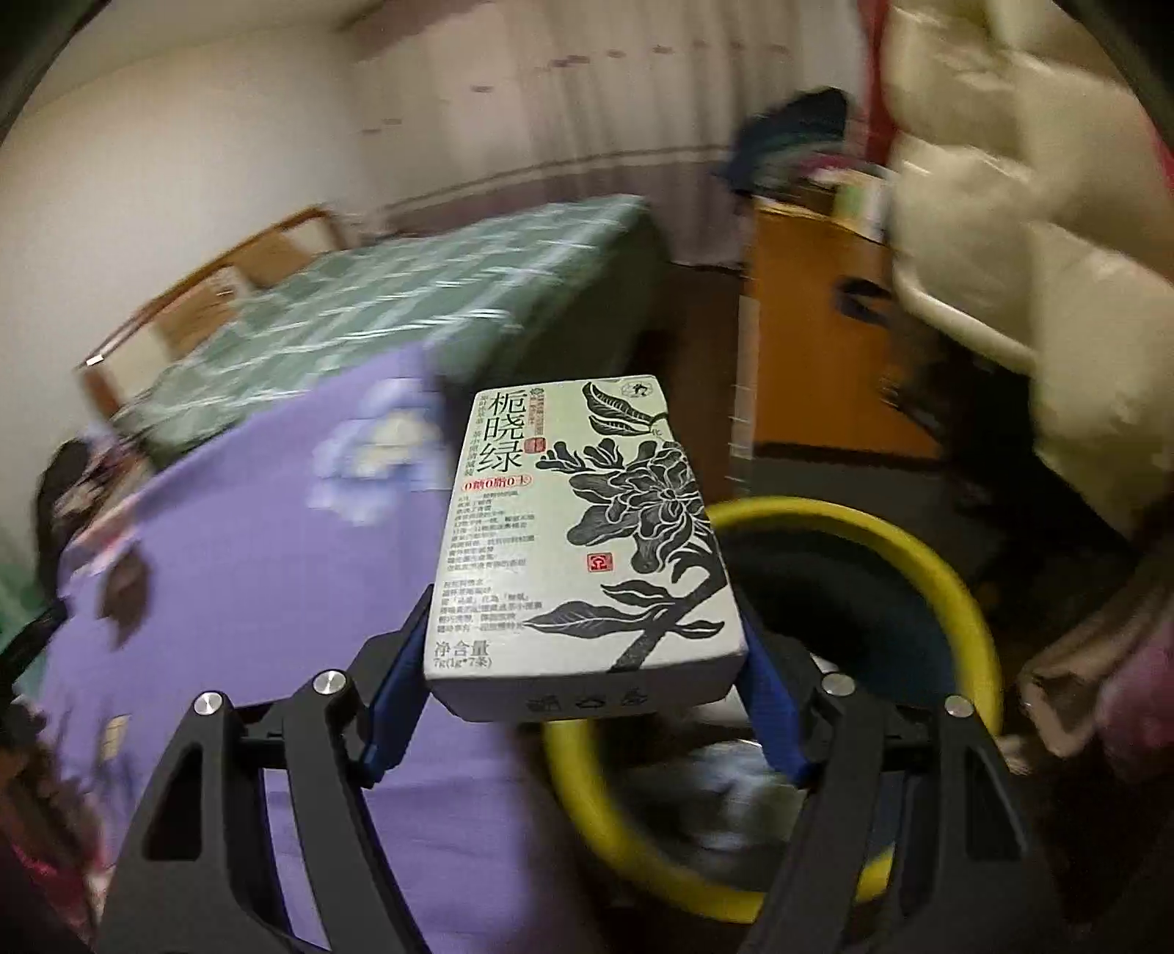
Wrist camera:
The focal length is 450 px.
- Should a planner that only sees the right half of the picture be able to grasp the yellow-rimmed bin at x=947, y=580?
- Yes
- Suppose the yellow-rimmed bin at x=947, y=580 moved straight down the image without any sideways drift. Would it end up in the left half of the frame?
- No
